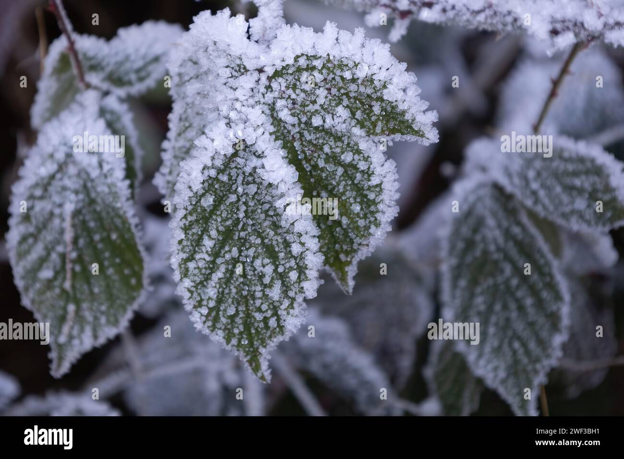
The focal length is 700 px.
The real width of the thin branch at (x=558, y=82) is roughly 0.002 m.
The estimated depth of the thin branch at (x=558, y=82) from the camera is 0.155 m.
